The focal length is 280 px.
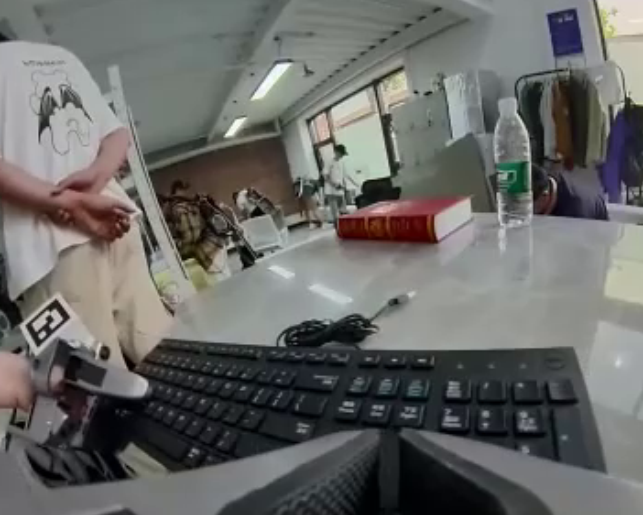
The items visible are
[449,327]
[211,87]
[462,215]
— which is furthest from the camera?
[211,87]

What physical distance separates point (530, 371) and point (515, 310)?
0.379 feet

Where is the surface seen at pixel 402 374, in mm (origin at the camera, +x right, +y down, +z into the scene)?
(49, 74, 158)

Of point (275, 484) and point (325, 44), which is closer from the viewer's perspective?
point (275, 484)

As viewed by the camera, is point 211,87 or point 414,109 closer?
point 414,109

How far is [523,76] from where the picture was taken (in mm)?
2056

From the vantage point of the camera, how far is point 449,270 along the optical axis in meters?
0.337

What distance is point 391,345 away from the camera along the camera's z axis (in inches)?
9.00

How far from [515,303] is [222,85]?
15.349 feet

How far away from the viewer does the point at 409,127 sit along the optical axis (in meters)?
3.266

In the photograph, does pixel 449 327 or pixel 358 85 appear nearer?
pixel 449 327

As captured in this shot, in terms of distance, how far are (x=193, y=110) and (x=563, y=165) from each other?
5068mm

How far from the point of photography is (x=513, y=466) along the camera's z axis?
0.175 feet

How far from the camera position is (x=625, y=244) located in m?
0.245

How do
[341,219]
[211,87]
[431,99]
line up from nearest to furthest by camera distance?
[341,219]
[431,99]
[211,87]

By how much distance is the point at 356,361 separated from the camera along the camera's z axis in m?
0.186

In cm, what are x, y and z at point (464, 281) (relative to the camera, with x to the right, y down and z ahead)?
(16.7, 2.6, 29.6)

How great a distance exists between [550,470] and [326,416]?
12.4cm

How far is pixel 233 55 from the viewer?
308.8 cm

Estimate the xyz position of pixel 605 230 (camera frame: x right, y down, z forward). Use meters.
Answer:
(0.455, -0.063, 0.307)

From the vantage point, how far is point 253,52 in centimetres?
295.6

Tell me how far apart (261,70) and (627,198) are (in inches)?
172.36

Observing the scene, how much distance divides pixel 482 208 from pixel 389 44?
2.782 metres
